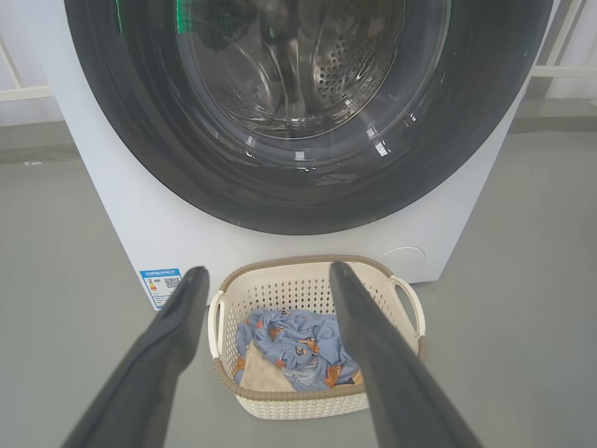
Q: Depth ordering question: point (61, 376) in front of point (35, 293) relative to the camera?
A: yes
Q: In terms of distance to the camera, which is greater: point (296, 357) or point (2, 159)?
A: point (2, 159)
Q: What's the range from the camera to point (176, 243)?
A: 46.9 cm
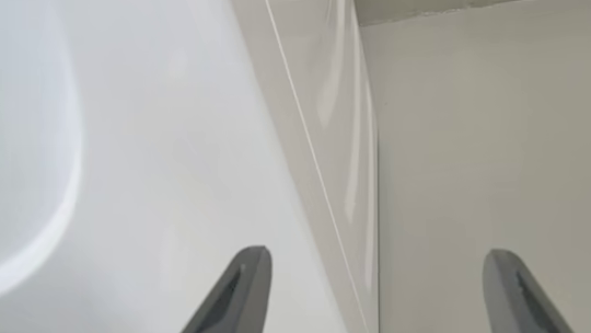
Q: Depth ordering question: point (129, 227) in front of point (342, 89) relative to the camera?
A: yes
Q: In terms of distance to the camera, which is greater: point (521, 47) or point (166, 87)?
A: point (521, 47)
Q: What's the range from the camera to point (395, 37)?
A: 91.1 cm
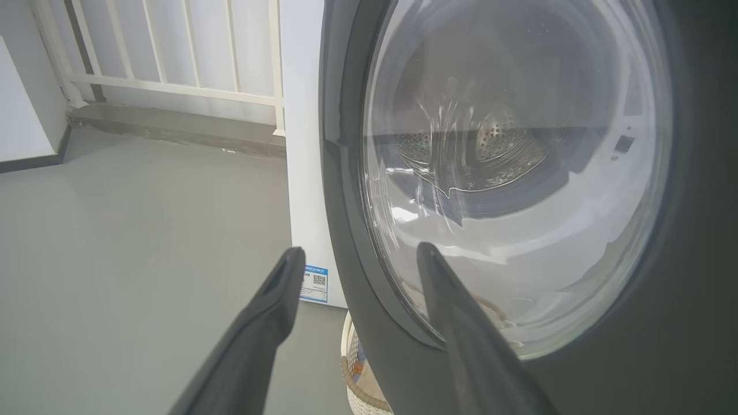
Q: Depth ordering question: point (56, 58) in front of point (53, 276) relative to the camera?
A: no
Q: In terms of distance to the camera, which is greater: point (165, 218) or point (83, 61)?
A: point (83, 61)
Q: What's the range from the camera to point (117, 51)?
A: 119.5 cm
